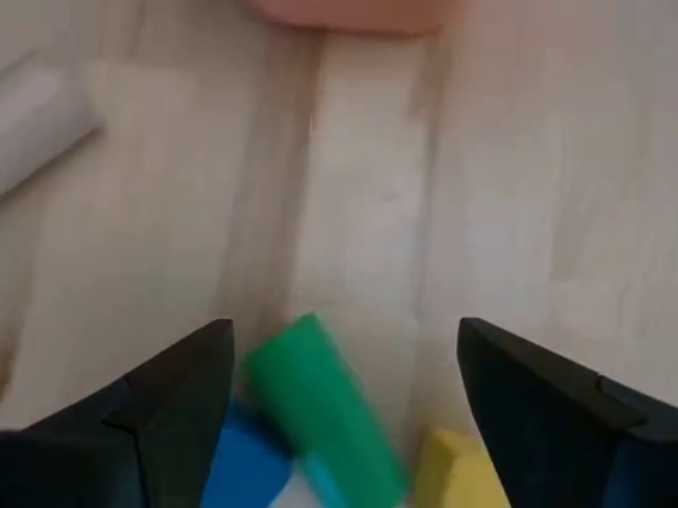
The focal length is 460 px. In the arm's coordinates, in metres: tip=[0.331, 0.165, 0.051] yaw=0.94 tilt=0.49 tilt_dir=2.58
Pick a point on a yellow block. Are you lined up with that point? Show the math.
Yellow block: at (458, 467)
Spot straight below the gripper: (340, 328)
Error right in the image ≈ 0.035 m
Error up in the image ≈ -0.041 m
Image right, in the arm's axes = (cos(yaw), sin(yaw)) = (cos(0.94), sin(0.94)) = (0.590, 0.808)
Image up, in the arm's axes = (-sin(yaw), cos(yaw)) = (-0.808, 0.590)
Move = error right · image right + error up · image up = 0.035 · (0.590, 0.808) + (-0.041) · (-0.808, 0.590) = (0.054, 0.004) m
New position = tip + move = (0.331, 0.165) + (0.054, 0.004) = (0.385, 0.169) m
Length of the move = √(0.054² + 0.004²) = 0.054 m
Lined up (within 0.02 m)? 0.054 ≥ 0.02, so no
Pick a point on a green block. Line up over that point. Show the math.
Green block: at (322, 402)
Spot straight below the gripper: (340, 328)
Error right in the image ≈ -0.006 m
Error up in the image ≈ -0.021 m
Image right, in the arm's axes = (cos(yaw), sin(yaw)) = (cos(0.94), sin(0.94)) = (0.590, 0.808)
Image up, in the arm's axes = (-sin(yaw), cos(yaw)) = (-0.808, 0.590)
Move = error right · image right + error up · image up = -0.006 · (0.590, 0.808) + (-0.021) · (-0.808, 0.590) = (0.013, -0.017) m
New position = tip + move = (0.331, 0.165) + (0.013, -0.017) = (0.344, 0.148) m
Length of the move = √(0.013² + (-0.017)²) = 0.021 m
Lined up before moving (within 0.02 m)? 0.021 ≥ 0.02, so no
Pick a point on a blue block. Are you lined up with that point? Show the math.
Blue block: at (247, 455)
Spot straight below the gripper: (340, 328)
Error right in the image ≈ -0.027 m
Error up in the image ≈ -0.034 m
Image right, in the arm's axes = (cos(yaw), sin(yaw)) = (cos(0.94), sin(0.94)) = (0.590, 0.808)
Image up, in the arm's axes = (-sin(yaw), cos(yaw)) = (-0.808, 0.590)
Move = error right · image right + error up · image up = -0.027 · (0.590, 0.808) + (-0.034) · (-0.808, 0.590) = (0.012, -0.042) m
New position = tip + move = (0.331, 0.165) + (0.012, -0.042) = (0.343, 0.123) m
Length of the move = √(0.012² + (-0.042)²) = 0.044 m
Lined up (within 0.02 m)? 0.044 ≥ 0.02, so no
